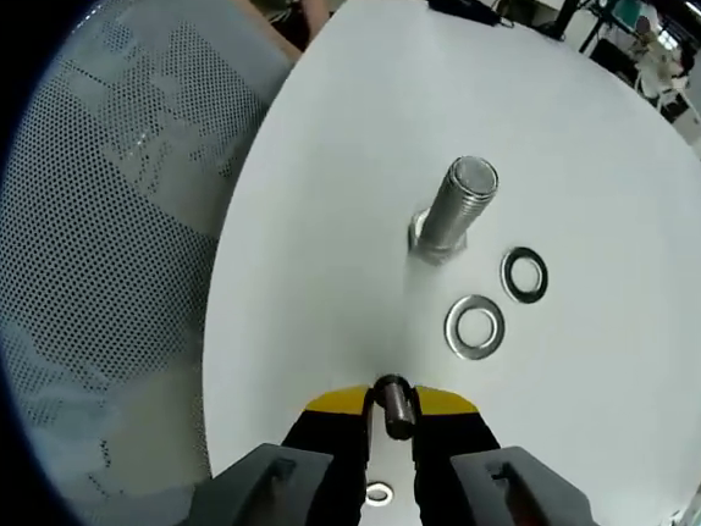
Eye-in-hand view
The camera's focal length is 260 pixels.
<question>Need depth of the surface at <248, 313> from the camera. Give it in meters. Just the number.</question>
<answer>0.142</answer>
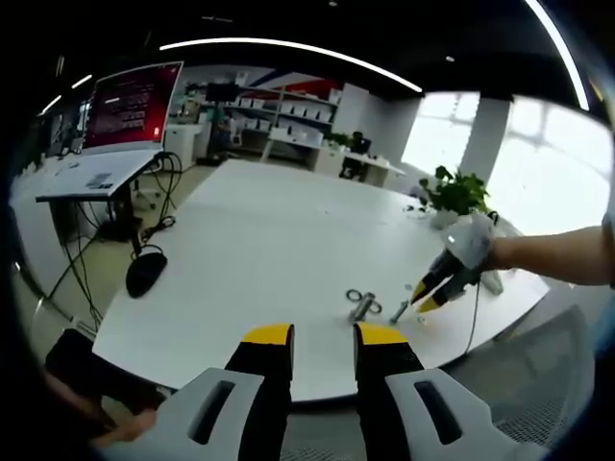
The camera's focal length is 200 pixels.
<question>Need depth of the surface at <419, 325> from the camera. Give it in meters. Just the number.</question>
<answer>0.360</answer>
